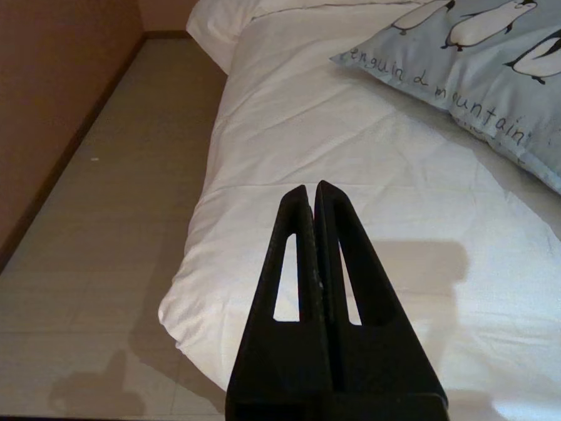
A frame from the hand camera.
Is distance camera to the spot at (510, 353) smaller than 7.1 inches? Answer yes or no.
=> No
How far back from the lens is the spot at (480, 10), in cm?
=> 57.5
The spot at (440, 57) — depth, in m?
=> 0.574
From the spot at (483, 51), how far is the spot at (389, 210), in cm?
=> 25.2
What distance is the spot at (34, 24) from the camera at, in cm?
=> 129.6
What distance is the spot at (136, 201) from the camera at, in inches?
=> 52.7
